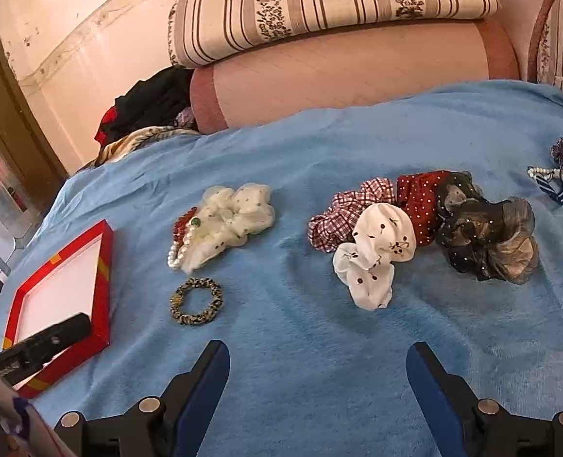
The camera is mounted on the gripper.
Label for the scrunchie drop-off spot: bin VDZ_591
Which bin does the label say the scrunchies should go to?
Bin VDZ_591

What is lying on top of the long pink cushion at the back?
A cream cushion with dark stripes and a pattern is lying on top of it.

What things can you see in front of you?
I can see several fabric scrunchies, a leopard-patterned ring band, a red-edged tray or box, cushions and some dark cloth on a blue cover.

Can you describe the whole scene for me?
I'm looking at a surface spread with a blue cloth, with pink and striped cushions along the back. Several hair scrunchies in different fabrics lie across the cloth, and a red-edged box or tray sits at the left. Dark gripper parts show along the bottom and left edges of the view.

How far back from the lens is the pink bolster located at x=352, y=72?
566 mm or so.

